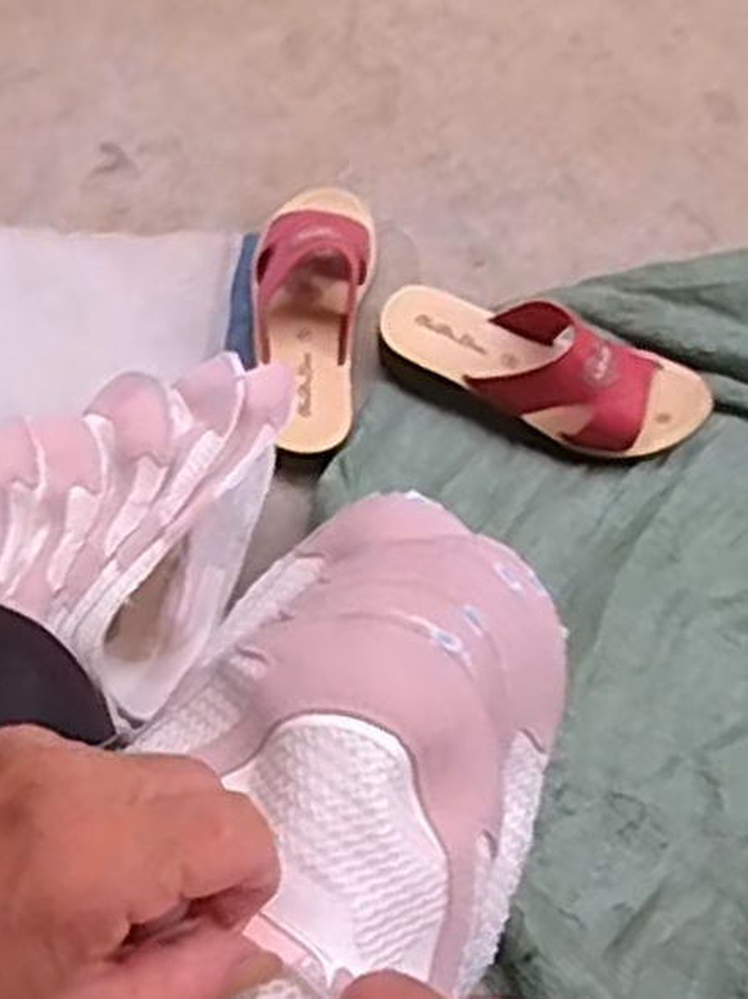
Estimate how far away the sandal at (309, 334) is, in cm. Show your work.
Endpoints: (328, 186), (289, 454)
Physical size: about 19.6 cm
Size in pixels = sqrt((328 - 289)^2 + (454 - 186)^2) = 271 px
Focal length: about 1220 px
Distance from the camera = focal length * physical size / size in pixels = 1220 * 19.6 / 271 = 88.2 cm
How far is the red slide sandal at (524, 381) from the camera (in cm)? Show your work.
Endpoints: (395, 291), (690, 436)
Physical size: about 22.9 cm
Size in pixels = sqrt((690 - 395)^2 + (436 - 291)^2) = 329 px
Distance from the camera = focal length * physical size / size in pixels = 1220 * 22.9 / 329 = 84.9 cm
